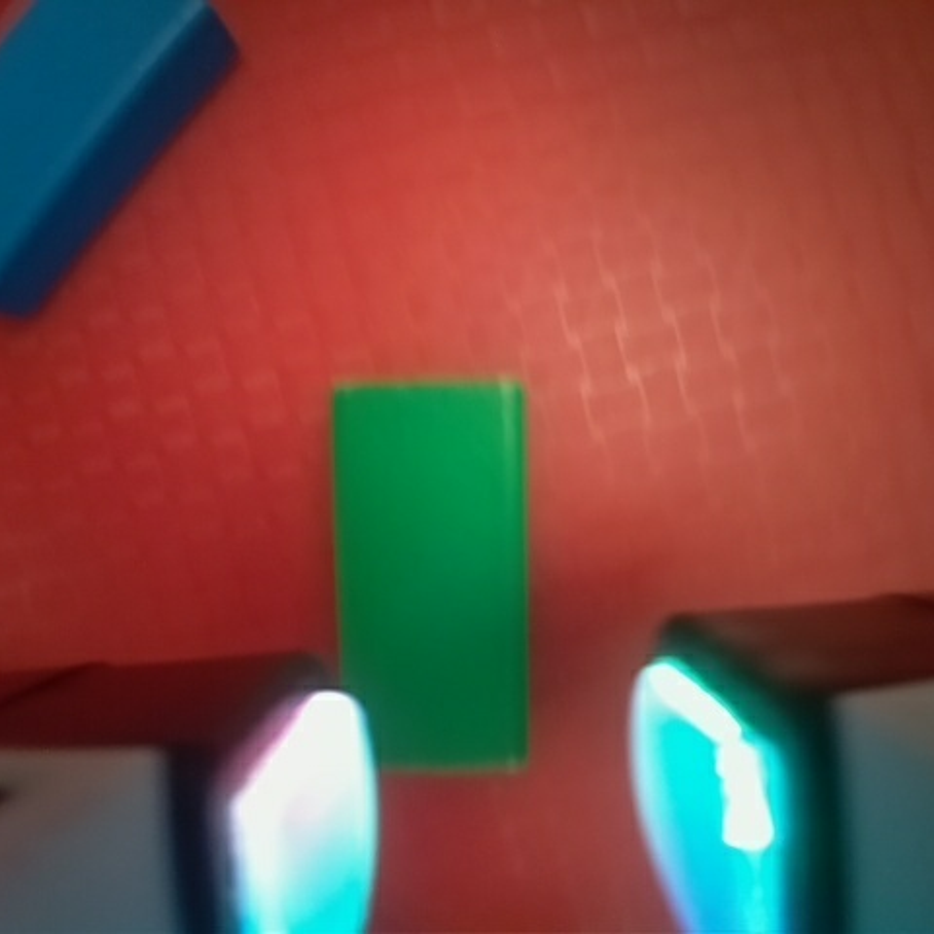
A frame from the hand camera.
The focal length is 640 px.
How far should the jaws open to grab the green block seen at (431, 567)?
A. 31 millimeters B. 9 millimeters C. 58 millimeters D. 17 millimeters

A

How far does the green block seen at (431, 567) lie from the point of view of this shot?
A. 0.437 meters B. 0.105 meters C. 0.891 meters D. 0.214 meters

B

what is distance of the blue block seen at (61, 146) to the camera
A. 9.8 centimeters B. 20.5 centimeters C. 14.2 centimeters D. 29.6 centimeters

A

